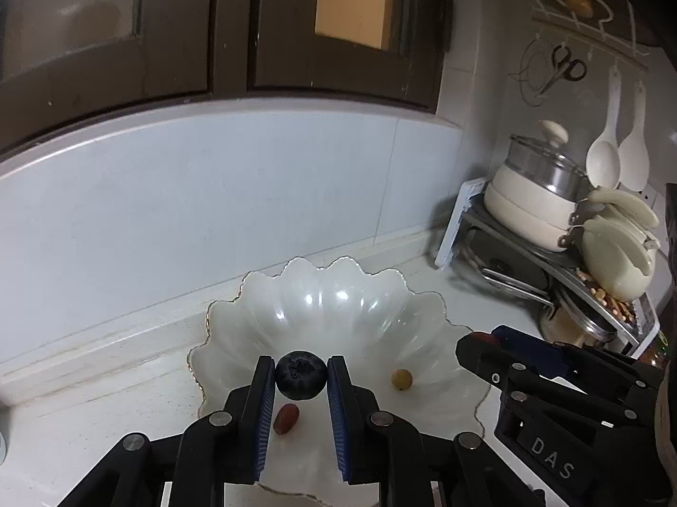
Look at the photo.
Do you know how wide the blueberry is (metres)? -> approx. 0.020 meters
